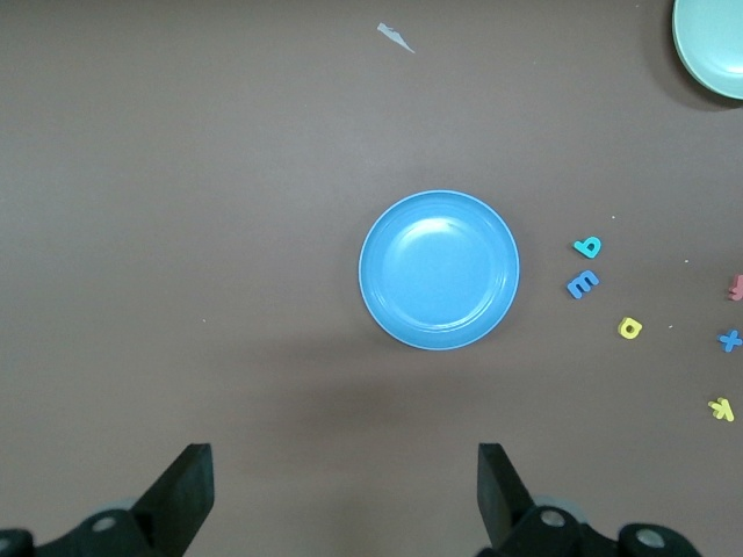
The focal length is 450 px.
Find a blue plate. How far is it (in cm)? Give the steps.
Location: (439, 254)
Edges: (359, 270), (518, 270)
Size in the image = 518 − 359 = 159 px
Actual size ≈ 19.5 cm
Distance from the camera = focal length × actual size / size in the image = 450 × 19.5 / 159 = 55.2 cm
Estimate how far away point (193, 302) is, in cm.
57.8
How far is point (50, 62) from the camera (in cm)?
54.3
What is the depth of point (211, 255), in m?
0.572
